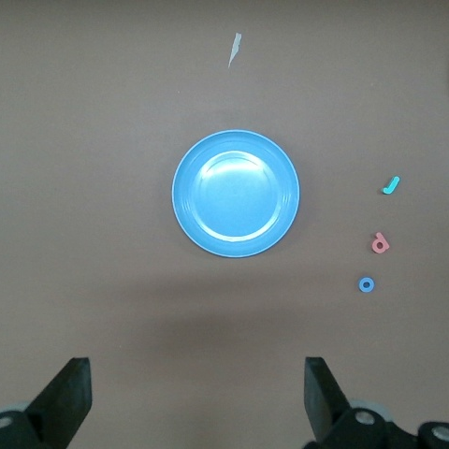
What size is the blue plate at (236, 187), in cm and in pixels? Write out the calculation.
Actual size: about 19.7 cm
Edge pixels: (235, 130), (235, 256)
Apparent size = 256 - 130 = 126 px
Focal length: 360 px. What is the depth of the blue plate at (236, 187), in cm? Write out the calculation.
Distance from the camera = focal length * actual size / apparent size = 360 * 19.7 / 126 = 56.3 cm
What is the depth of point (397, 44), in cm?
56.7
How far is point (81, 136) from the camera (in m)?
0.577
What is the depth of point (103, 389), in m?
0.619
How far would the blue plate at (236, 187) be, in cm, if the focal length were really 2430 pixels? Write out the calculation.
Distance from the camera = focal length * actual size / apparent size = 2430 * 19.7 / 126 = 379.9 cm
